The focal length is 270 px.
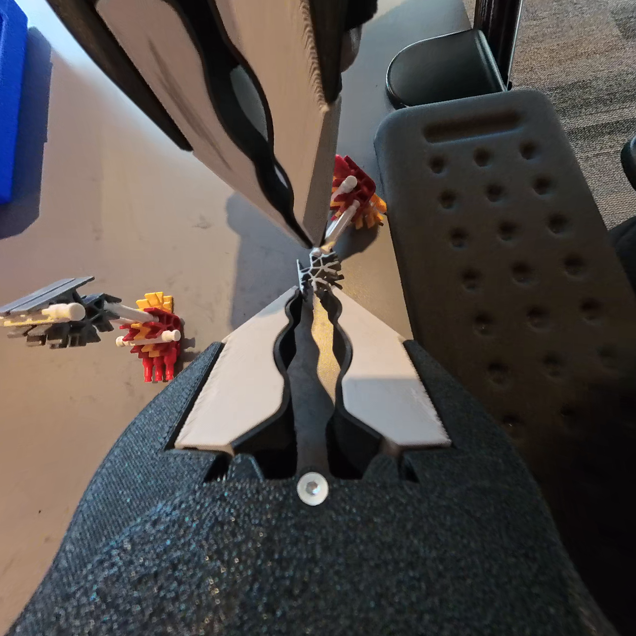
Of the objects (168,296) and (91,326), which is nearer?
(91,326)

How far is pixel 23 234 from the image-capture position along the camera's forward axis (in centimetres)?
18.6

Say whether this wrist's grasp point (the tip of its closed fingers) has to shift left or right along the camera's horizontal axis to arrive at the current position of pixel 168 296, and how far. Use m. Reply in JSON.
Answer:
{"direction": "left", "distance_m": 0.091}

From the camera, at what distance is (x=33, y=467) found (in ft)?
0.492

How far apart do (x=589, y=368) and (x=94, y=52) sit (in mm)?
218

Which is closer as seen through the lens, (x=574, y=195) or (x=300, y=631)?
(x=300, y=631)

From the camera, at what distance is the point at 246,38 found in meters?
0.074

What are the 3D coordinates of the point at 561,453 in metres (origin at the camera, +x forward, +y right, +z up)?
(0.108, 0.098, -0.055)

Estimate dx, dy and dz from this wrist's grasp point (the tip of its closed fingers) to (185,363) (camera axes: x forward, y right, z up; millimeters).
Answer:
(2, -77, -42)

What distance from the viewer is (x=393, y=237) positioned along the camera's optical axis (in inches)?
6.00

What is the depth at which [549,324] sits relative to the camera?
4.69 inches

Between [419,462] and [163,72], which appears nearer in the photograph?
[419,462]

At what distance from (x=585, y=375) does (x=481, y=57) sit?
199 millimetres

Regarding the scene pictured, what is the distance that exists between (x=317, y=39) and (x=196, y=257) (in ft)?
0.421

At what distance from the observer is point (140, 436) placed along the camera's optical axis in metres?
0.064

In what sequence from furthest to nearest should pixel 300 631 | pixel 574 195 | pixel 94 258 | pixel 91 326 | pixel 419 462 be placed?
pixel 94 258, pixel 574 195, pixel 91 326, pixel 419 462, pixel 300 631

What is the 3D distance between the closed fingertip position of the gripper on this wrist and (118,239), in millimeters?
139

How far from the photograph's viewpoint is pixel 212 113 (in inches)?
3.63

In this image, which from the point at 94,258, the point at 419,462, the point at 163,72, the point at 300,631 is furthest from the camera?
the point at 94,258

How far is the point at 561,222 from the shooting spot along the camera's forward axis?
0.424 ft

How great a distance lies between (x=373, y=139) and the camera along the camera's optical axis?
0.567ft

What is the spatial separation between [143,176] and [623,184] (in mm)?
1379

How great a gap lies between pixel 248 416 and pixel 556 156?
19.0cm

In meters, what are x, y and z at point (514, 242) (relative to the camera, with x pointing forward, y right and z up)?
(0.129, 0.095, 0.037)

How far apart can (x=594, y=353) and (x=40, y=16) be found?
1.548ft

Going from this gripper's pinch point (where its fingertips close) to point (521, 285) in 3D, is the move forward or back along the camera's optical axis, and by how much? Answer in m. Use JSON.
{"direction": "back", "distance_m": 0.028}

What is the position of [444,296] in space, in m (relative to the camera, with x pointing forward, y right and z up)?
(0.127, 0.060, 0.010)
